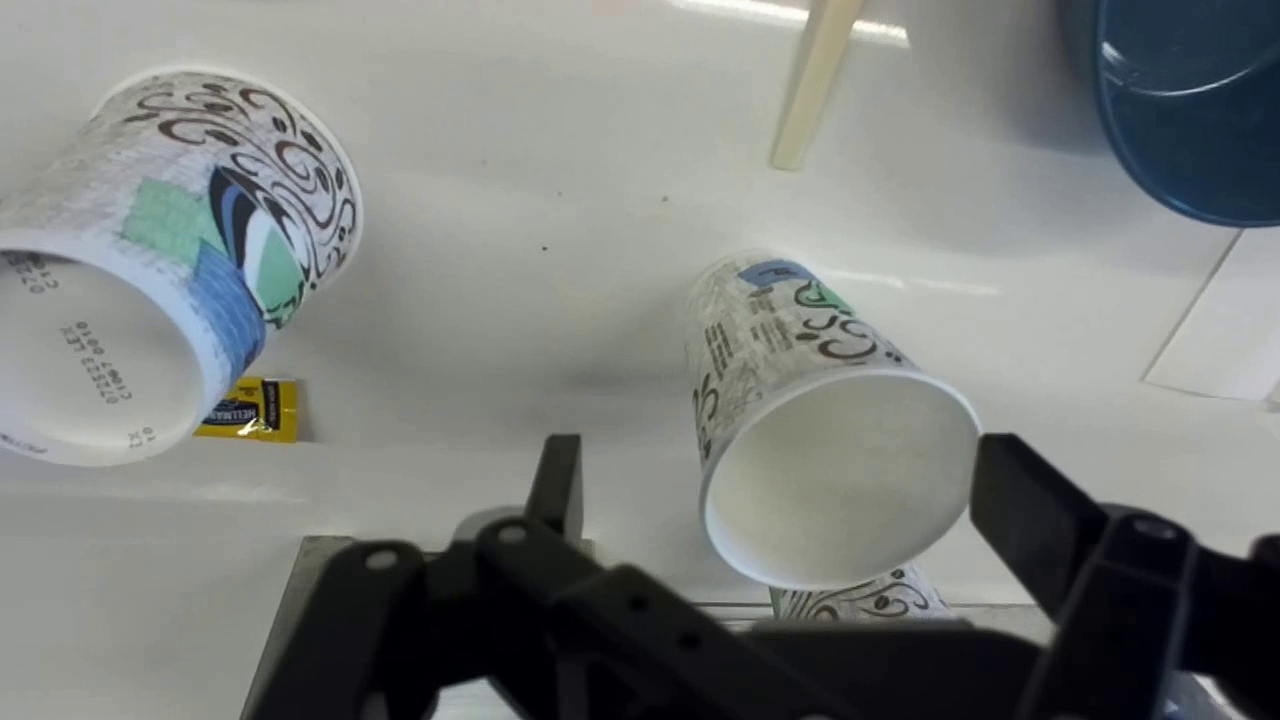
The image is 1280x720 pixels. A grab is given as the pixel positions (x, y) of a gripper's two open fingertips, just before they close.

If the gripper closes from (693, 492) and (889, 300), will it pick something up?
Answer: Yes

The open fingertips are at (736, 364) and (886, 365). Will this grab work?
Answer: No

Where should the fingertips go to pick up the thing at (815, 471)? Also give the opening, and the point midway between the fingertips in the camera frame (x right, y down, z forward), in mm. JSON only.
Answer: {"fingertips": [[663, 432], [920, 349]], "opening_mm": 90, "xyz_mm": [49, 9, 247]}

